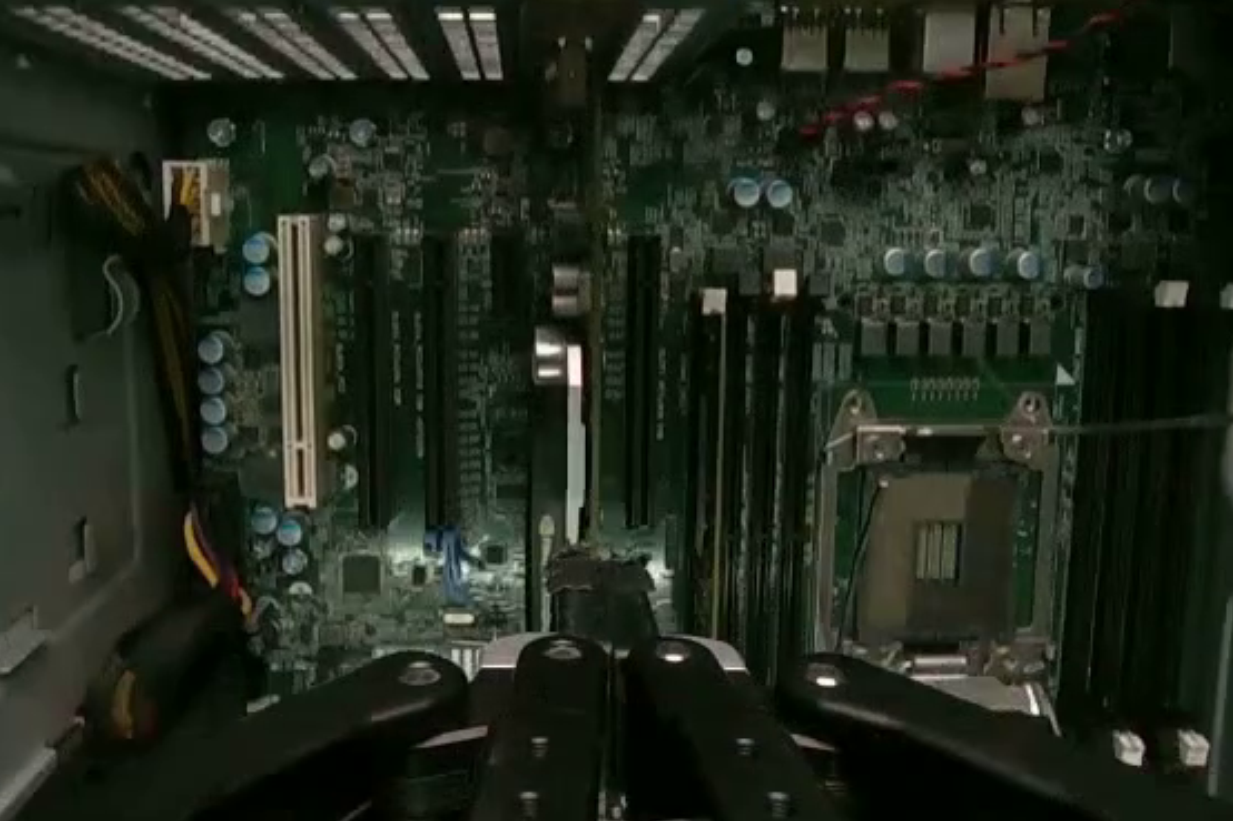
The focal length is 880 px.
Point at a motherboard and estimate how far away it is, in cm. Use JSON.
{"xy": [699, 339], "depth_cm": 26.8}
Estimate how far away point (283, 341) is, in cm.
25.6
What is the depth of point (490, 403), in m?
0.271
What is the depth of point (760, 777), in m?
0.079
